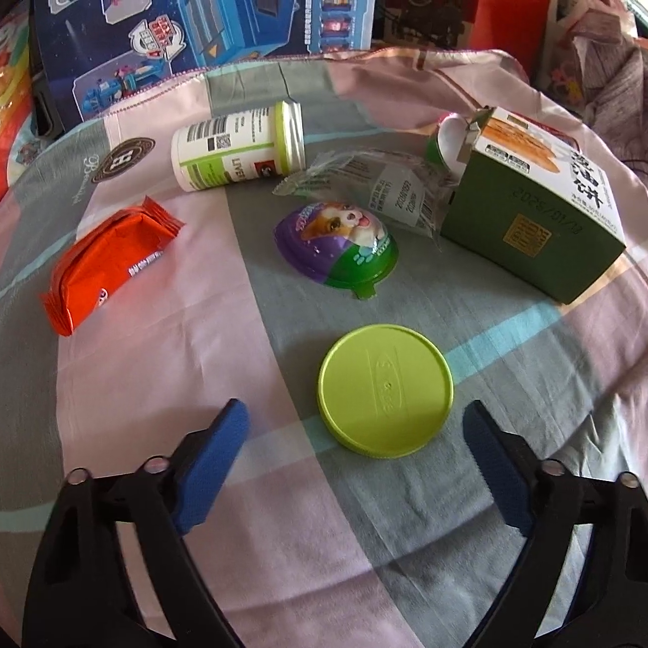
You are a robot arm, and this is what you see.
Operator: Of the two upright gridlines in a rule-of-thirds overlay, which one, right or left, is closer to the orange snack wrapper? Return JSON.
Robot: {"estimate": "left"}
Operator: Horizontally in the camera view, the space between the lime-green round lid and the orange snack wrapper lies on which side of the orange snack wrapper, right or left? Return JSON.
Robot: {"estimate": "right"}
